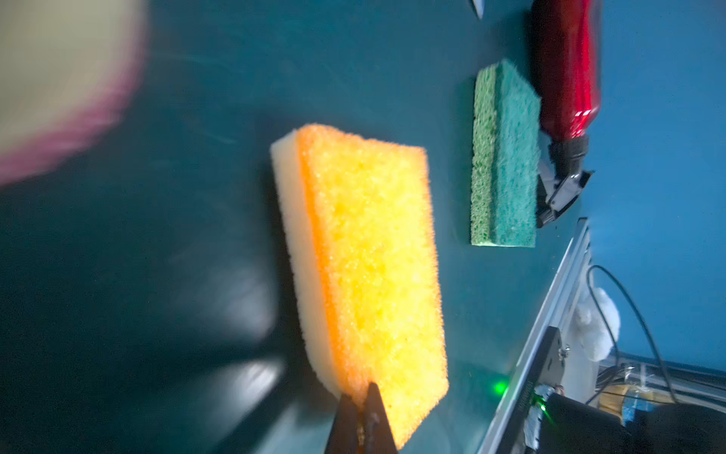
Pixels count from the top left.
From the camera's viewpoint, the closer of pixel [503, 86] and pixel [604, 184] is pixel [503, 86].
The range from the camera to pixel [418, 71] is 0.145 metres.
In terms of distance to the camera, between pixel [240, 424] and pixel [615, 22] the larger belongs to pixel [615, 22].
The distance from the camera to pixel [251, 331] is 0.093 metres.
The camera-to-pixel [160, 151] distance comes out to 0.075 metres.
